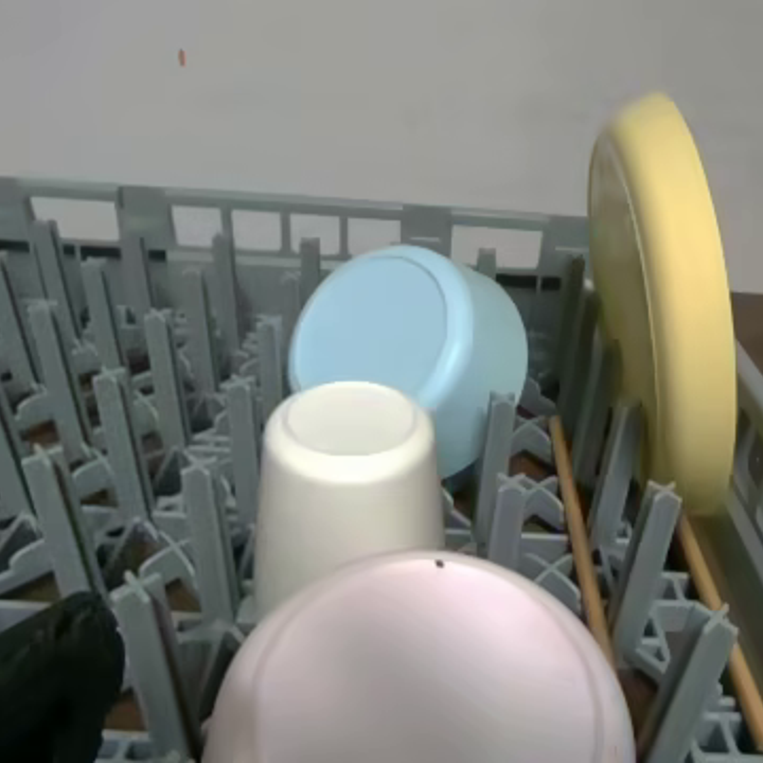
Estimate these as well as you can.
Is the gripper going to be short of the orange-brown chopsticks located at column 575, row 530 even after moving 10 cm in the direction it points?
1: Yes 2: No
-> 1
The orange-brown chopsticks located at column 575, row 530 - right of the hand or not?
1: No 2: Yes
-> 2
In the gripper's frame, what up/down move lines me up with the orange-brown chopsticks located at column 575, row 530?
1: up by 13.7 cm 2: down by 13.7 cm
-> 2
